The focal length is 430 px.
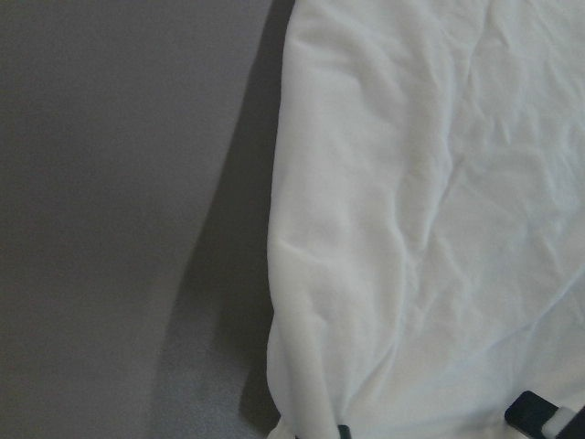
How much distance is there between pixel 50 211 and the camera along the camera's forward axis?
0.483 ft

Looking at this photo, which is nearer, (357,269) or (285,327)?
(285,327)

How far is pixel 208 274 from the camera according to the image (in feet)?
0.557

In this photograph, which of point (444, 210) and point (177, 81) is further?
point (444, 210)

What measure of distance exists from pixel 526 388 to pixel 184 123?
0.220 m

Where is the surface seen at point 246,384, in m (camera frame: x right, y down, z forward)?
(-0.020, 0.068, 0.179)

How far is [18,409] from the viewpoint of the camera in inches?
5.82

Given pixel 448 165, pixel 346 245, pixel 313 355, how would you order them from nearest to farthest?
pixel 313 355 < pixel 346 245 < pixel 448 165

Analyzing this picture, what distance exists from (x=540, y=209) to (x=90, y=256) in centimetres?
21.4

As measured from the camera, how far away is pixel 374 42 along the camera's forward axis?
176mm

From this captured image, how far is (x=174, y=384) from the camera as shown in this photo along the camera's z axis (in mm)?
168

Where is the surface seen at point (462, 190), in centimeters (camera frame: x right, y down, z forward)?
(8.0, -1.5, 20.0)

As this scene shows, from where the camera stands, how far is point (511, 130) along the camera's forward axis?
212 mm

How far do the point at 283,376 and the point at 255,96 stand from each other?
10.7cm

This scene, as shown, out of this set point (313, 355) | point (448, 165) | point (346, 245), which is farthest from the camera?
point (448, 165)

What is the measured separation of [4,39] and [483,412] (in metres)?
0.257

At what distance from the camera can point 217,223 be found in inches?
6.64

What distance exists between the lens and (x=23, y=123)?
0.465 feet

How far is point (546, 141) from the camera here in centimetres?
22.3

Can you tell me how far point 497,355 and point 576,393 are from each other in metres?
0.071

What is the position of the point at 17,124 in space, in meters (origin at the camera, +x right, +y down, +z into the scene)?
(-0.092, -0.032, 0.141)

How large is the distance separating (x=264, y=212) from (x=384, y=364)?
8.0 cm

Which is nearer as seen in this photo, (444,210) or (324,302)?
(324,302)
